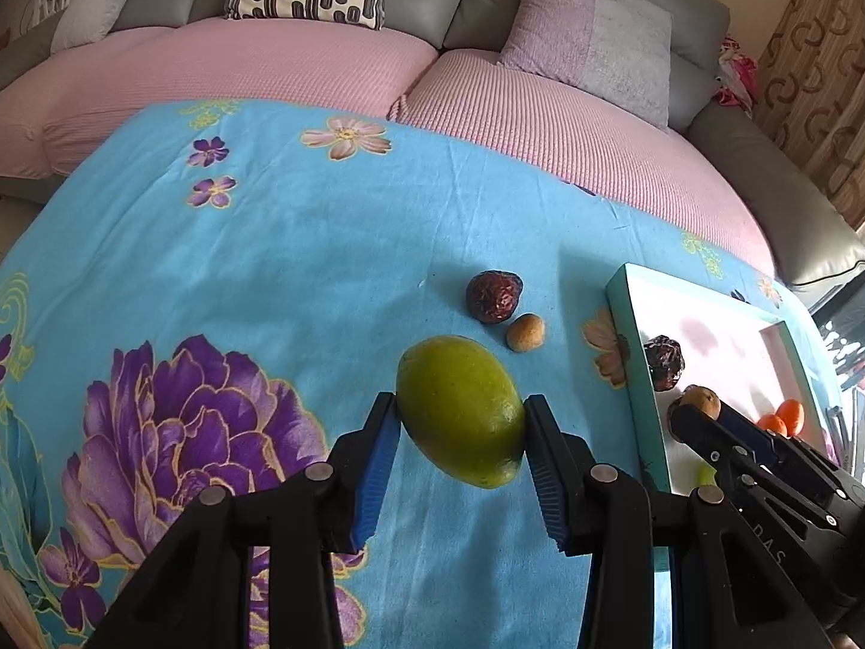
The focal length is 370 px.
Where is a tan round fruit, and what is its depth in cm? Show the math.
Location: (525, 336)
Opposite edges: (506, 332), (545, 332)
Apparent span = 545 - 506 = 39 px
Actual span ≈ 2.4 cm
Distance from the camera = focal length * actual span / apparent span = 370 * 2.4 / 39 = 22.8 cm
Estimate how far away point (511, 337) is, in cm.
22.5
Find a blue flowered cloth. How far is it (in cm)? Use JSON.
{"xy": [212, 303], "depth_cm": 18.4}
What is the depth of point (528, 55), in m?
0.583
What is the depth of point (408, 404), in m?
0.106
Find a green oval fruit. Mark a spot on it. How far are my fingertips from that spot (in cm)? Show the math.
Where the fingertips would meet: pixel (456, 401), depth ≈ 13.1 cm
Green oval fruit: pixel (458, 401), depth ≈ 10.0 cm
Forward = object depth - fingertip depth = 10.0 - 13.1 = -3.1 cm
Right of the fingertips ≈ 0.1 cm
Down from the fingertips ≈ -0.8 cm
Total distance = sqrt(forward^2 + right^2 + down^2) = sqrt((-3.1)^2 + 0.1^2 + (-0.8)^2) = 3.2 cm
